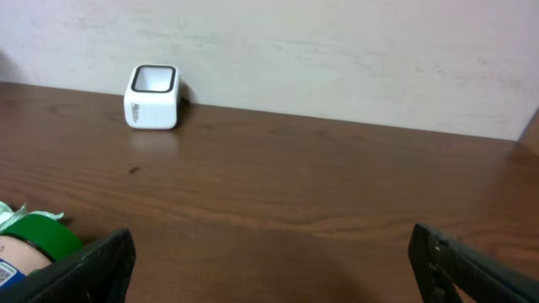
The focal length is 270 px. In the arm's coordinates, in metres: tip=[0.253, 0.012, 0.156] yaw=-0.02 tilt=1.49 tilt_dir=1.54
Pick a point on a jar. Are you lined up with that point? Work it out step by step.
Jar: pixel (38, 241)
Going straight down, the gripper lands: below the picture
Gap right in the picture ≈ -0.168 m
Gap up in the picture ≈ 0.080 m
Picture right, in the arm's axes = (cos(yaw), sin(yaw)) = (cos(-0.02), sin(-0.02)) = (1.000, -0.020)
Picture up, in the arm's axes = (-sin(yaw), cos(yaw)) = (0.020, 1.000)
Move = gap right × picture right + gap up × picture up = -0.168 × (1.000, -0.020) + 0.080 × (0.020, 1.000) = (-0.166, 0.083) m
New position = tip + move = (0.253, 0.012) + (-0.166, 0.083) = (0.087, 0.095) m
Distance to move = √((-0.166)² + 0.083²) = 0.186 m
Lined up (within 0.02 m)? 0.186 ≥ 0.02, so no
